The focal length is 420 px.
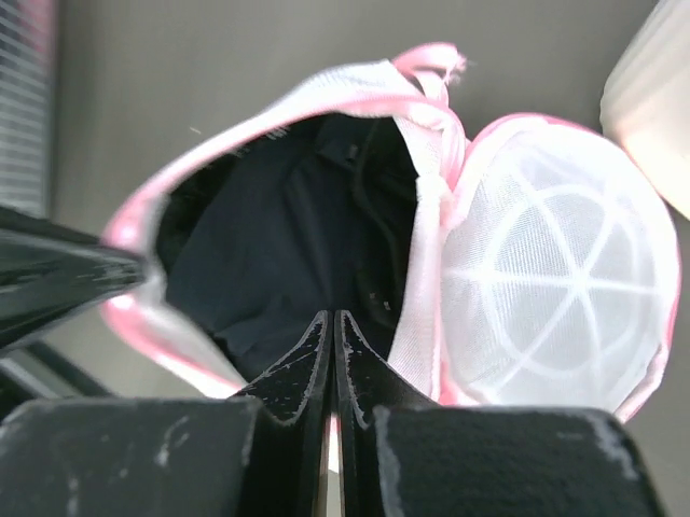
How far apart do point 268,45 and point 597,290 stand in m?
0.256

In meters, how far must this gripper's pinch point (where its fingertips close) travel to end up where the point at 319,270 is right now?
0.041

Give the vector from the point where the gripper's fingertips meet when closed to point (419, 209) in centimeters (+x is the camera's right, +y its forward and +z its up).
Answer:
(3.4, 2.3, 4.1)

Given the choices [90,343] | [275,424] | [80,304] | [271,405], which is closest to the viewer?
[275,424]

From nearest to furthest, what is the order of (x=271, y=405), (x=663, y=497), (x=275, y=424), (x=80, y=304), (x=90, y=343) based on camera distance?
(x=275, y=424)
(x=271, y=405)
(x=80, y=304)
(x=663, y=497)
(x=90, y=343)

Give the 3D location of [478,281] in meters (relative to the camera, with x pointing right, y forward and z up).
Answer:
(0.059, 0.189, -0.009)

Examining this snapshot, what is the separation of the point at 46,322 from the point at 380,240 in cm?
14.5

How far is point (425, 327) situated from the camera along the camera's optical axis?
165 millimetres

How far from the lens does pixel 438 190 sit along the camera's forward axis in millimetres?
171

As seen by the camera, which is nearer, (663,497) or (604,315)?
(604,315)

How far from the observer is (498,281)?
0.618 feet

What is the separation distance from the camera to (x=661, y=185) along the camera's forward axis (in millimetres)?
210

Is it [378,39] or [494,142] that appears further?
[378,39]

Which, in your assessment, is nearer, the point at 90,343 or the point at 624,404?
the point at 624,404

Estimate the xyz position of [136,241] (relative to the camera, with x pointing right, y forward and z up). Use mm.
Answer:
(-93, 187, 9)

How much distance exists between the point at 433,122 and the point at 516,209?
55mm

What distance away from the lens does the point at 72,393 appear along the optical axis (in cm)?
37.4

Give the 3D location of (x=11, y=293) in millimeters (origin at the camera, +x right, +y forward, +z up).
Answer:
(-129, 162, -12)

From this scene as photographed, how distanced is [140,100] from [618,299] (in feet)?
1.137

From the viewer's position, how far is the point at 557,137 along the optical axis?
19.2 centimetres

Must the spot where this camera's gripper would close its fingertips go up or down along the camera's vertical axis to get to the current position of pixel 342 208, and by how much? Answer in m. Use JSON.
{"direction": "up", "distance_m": 0.045}

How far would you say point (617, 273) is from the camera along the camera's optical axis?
0.194 m

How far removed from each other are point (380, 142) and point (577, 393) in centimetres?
14.7

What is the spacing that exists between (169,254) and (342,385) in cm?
14.6

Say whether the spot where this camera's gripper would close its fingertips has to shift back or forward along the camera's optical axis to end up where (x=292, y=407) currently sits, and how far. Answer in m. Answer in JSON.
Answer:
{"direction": "back", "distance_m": 0.080}

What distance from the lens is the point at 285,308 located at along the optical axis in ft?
0.611

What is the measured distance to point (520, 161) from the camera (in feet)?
0.626
